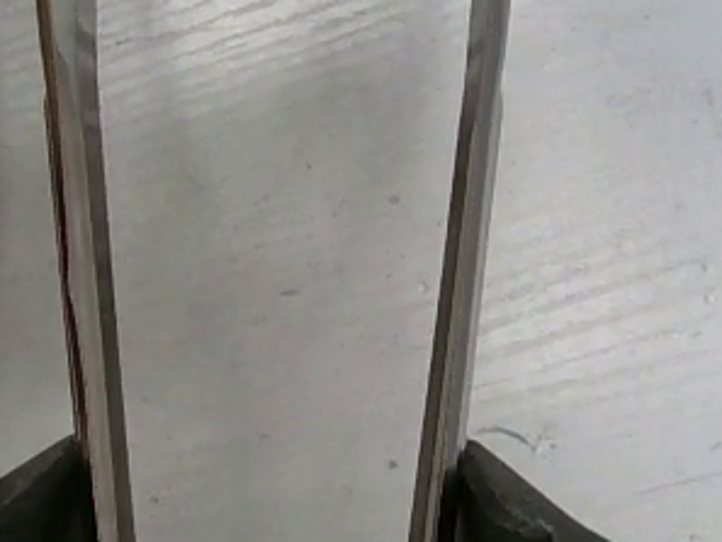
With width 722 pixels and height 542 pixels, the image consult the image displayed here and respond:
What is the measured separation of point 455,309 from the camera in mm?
206

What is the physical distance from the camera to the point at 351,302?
20.3cm

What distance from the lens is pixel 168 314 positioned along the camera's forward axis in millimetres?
200

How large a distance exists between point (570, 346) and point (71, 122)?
11.5 cm

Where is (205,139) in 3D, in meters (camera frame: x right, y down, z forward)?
(-0.032, -0.026, 0.194)

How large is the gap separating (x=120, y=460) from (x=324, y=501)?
4.6 cm

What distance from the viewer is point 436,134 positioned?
198 millimetres

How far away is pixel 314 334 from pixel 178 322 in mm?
29

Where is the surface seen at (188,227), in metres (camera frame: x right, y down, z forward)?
(-0.036, -0.009, 0.197)

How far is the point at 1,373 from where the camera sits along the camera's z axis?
200 mm

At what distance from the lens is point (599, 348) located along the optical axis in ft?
0.689

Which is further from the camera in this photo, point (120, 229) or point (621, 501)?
point (621, 501)

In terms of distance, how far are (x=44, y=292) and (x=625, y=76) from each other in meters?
0.127

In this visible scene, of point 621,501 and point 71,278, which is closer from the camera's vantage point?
point 71,278

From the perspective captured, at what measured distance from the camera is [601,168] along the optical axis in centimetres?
20.2

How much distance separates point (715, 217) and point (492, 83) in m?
0.056

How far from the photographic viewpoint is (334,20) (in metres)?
0.192

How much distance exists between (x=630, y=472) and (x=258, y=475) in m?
0.084

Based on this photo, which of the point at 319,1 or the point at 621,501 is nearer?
the point at 319,1

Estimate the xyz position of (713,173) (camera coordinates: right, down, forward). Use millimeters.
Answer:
(73, -20, 205)

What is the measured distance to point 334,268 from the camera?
20.2 cm
